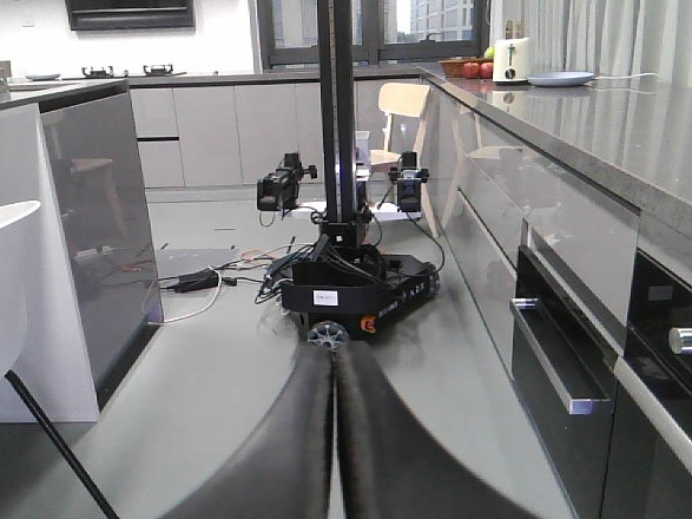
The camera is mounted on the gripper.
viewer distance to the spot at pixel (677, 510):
0.78 m
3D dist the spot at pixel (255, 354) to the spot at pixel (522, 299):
0.99 m
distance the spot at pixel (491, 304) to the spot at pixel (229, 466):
1.89 m
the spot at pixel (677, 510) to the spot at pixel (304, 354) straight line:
0.86 m
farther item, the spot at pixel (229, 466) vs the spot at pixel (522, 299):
The spot at pixel (522, 299)
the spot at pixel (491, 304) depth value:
1.90 m
